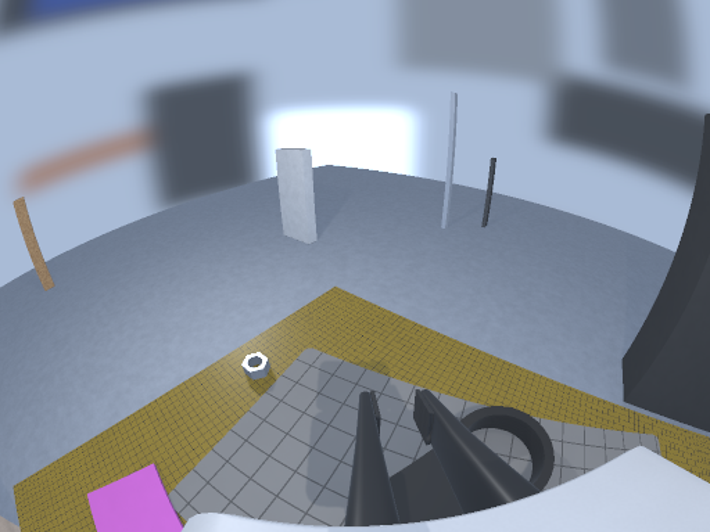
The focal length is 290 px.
If you measured straight from the nut at <254, 362> to the tile at <142, 498> with a ruler, what would you get (centimeters)? Answer: I'd say 19.1 cm.
Along the camera's optical axis, how much farther is the spot at <204, 273> than the nut at <254, 362> (centimeters)? Answer: It's 168.3 cm deeper.
Which has the larger distance to the camera, the tile at <142, 498> or the spot at <311, 371>? Answer: I'd go with the spot at <311, 371>.
At what distance from the camera does the spot at <628, 421> appear (centimeters)? Answer: 17.7 cm, roughly.
What's the depth of the spot at <255, 384> in this frame (centimeters)? Answer: Maybe 27.0 cm.
What's the distance to the spot at <527, 245> from the camera position (centimeters)? Answer: Its depth is about 234.3 cm.
how far is it the spot at <301, 211> to the spot at <628, 421>
(Unit: centimeters) Answer: About 230.1 cm apart.
Depth estimate for the spot at <504, 237>, please. (Unit: centimeters) Answer: 250.0 cm from the camera.
